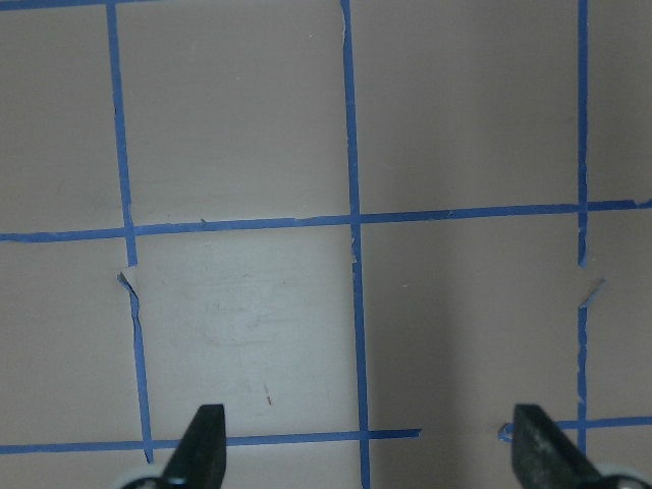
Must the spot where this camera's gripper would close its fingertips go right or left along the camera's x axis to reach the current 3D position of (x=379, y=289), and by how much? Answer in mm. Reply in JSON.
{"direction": "right", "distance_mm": 42}

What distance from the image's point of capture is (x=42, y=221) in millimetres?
498

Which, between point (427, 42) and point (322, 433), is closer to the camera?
point (427, 42)

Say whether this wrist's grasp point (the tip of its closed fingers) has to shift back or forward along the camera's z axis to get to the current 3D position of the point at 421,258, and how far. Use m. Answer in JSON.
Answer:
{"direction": "forward", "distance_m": 0.342}

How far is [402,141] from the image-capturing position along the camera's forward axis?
49.1 centimetres

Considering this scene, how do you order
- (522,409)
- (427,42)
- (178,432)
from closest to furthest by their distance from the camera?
(522,409) → (427,42) → (178,432)

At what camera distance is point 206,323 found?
509 mm

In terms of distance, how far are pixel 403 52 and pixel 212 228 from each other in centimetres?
26.9

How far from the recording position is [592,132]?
0.490 m

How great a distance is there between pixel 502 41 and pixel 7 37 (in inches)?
19.93

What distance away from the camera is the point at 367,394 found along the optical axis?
51.6cm

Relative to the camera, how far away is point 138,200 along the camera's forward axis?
49.6 cm

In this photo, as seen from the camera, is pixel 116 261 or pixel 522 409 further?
pixel 116 261

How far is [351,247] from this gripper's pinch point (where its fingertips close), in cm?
34.5

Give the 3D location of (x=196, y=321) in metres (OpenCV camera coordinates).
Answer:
(-0.143, 0.081, 0.509)

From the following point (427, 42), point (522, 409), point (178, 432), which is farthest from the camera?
point (178, 432)

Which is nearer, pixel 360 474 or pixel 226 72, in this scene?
pixel 226 72

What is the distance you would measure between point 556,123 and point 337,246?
26.0 centimetres

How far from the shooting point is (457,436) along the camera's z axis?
52.0cm

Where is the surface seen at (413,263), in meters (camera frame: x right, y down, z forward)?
(0.090, 0.018, 0.503)

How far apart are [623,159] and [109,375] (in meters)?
0.594

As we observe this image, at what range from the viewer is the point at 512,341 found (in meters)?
0.510

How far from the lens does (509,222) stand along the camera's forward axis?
1.636ft

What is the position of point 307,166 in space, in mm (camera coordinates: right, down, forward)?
(-23, -83, 493)

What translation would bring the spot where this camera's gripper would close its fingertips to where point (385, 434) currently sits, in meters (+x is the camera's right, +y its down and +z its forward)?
(0.050, 0.150, 0.360)

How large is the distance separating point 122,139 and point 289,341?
276 millimetres

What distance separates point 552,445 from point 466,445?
446 millimetres
